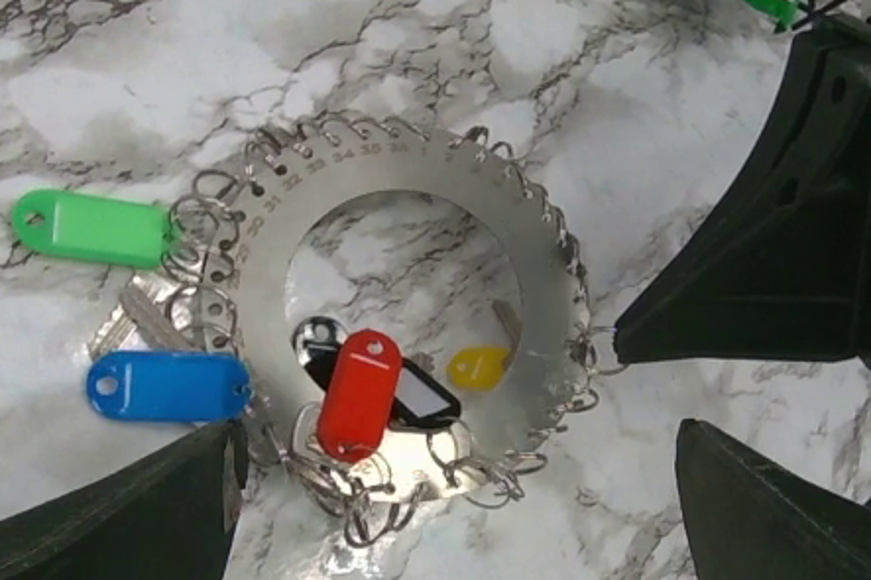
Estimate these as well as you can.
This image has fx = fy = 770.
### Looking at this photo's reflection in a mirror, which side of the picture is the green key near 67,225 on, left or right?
right

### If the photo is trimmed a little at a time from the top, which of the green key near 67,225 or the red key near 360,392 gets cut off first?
the green key

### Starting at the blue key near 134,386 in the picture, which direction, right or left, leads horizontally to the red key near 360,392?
right

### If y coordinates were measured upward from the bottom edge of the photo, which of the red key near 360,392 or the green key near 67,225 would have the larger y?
the green key

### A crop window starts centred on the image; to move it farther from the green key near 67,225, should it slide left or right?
right

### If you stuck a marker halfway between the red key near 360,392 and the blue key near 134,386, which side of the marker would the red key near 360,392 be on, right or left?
right

